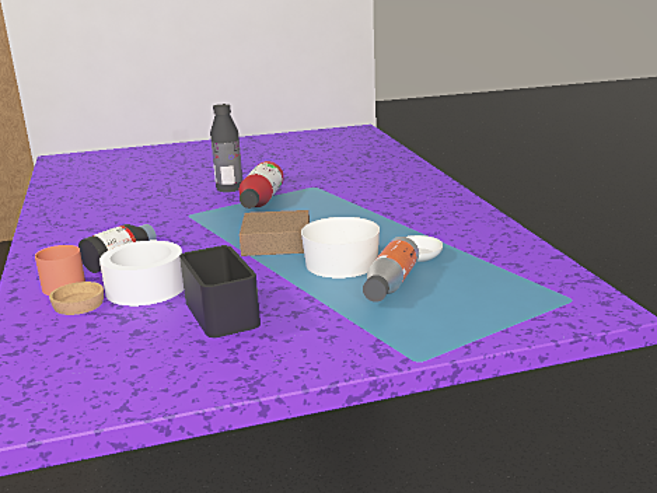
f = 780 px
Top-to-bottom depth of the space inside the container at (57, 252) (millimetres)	45
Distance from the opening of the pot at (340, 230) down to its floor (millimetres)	45
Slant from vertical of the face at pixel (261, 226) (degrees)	89
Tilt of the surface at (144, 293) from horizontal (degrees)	90
